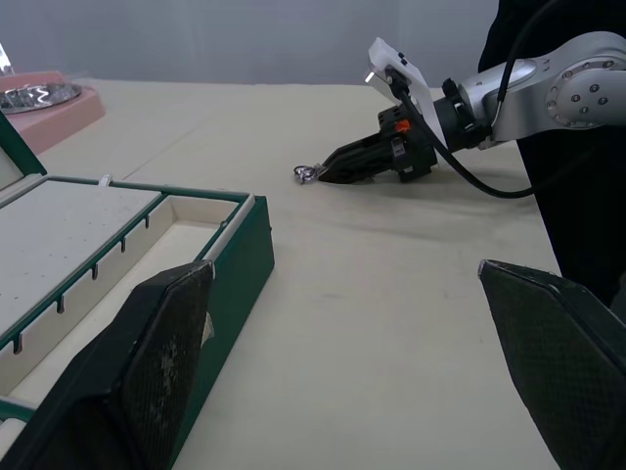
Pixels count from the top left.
If I'm looking through this camera, how far away is the surface at (49, 176)? Use a full sentence.

The surface at (49, 176) lies at roughly 27.9 centimeters from the camera.

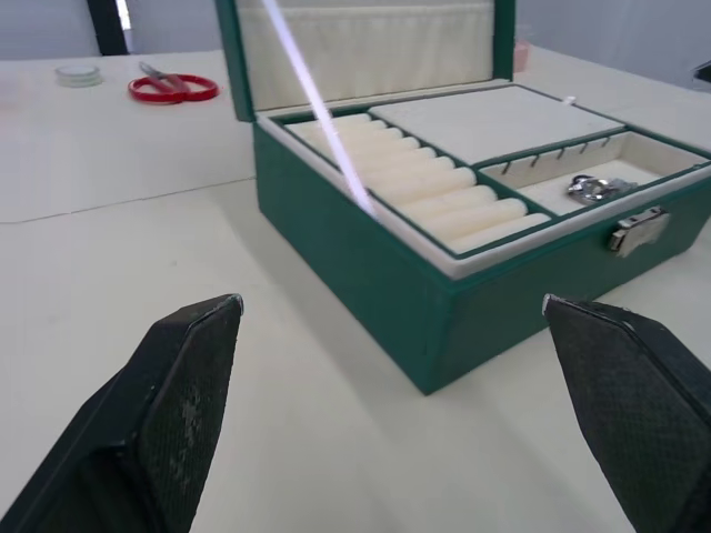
If I'm looking through this camera, how far away is the surface at (64, 218)? Use a full sentence.

The surface at (64, 218) lies at roughly 26.3 centimeters from the camera.

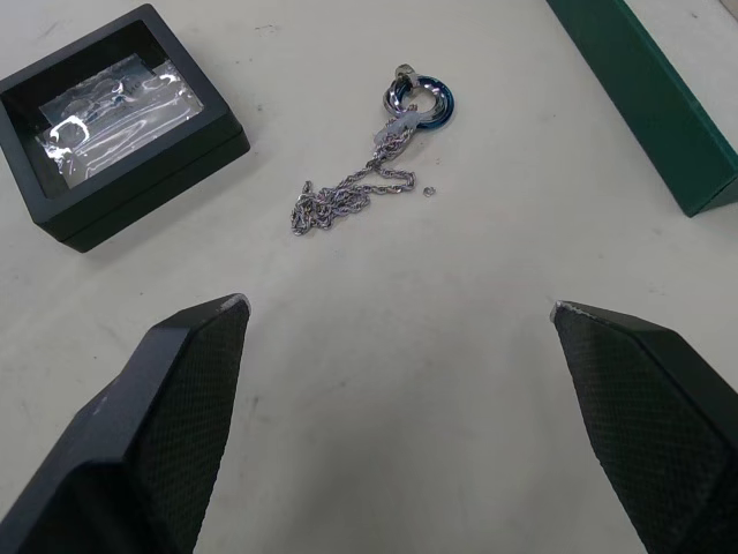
If I'm looking through this camera, how far away is the surface at (549, 38)? Use a full sentence.

The surface at (549, 38) lies at roughly 16.1 centimeters from the camera.

